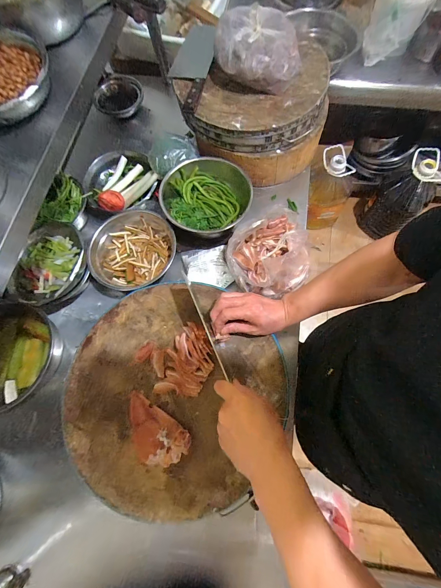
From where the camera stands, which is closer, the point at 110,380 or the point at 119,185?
the point at 110,380

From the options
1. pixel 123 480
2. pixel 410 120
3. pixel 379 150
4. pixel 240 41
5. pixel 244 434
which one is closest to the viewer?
pixel 244 434

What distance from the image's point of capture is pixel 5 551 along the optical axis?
26.11 inches

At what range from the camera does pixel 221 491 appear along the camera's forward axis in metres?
0.449

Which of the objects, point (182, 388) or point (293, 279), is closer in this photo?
point (182, 388)

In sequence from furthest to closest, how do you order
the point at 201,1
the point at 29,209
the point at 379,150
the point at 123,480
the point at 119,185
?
the point at 379,150, the point at 201,1, the point at 119,185, the point at 29,209, the point at 123,480

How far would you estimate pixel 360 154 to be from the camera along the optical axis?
4.162 feet

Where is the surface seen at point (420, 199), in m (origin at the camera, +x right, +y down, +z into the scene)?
(1.010, -0.476, 1.198)

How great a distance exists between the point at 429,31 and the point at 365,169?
54.8 centimetres

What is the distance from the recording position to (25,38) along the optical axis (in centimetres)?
54.6

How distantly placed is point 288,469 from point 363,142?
1.480m

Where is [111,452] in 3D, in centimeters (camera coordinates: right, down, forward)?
(-18.7, 27.9, 48.8)

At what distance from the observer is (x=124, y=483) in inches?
18.49

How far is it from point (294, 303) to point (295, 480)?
0.261 metres

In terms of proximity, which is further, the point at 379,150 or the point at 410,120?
the point at 379,150

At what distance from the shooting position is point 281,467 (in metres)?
0.306

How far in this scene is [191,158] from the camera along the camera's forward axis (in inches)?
28.25

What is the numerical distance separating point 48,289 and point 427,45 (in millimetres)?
1577

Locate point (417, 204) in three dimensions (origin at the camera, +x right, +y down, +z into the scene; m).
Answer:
(1.006, -0.455, 1.215)

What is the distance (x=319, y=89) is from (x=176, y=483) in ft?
3.001

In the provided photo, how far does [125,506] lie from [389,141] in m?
1.710

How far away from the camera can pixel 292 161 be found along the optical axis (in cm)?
71.0

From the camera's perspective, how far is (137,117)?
931 millimetres
